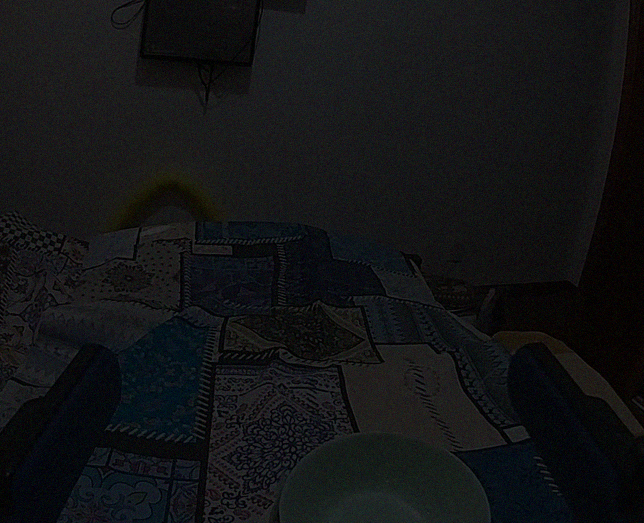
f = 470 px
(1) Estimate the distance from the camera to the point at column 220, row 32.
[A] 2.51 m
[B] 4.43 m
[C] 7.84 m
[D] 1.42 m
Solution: [D]
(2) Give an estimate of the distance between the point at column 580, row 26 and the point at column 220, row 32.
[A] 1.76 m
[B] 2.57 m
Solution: [A]
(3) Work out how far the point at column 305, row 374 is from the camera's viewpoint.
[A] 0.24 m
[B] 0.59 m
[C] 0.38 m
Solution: [B]
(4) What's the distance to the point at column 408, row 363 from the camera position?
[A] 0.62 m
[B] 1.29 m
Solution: [A]
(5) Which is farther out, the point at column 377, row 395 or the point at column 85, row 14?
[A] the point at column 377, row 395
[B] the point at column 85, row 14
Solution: [B]
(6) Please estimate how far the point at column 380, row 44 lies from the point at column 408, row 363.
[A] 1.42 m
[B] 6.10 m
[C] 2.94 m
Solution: [A]
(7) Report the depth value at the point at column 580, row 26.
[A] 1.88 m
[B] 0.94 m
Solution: [A]
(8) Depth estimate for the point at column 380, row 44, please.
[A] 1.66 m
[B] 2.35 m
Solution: [A]
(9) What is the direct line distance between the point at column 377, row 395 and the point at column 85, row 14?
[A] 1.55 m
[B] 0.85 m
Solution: [A]
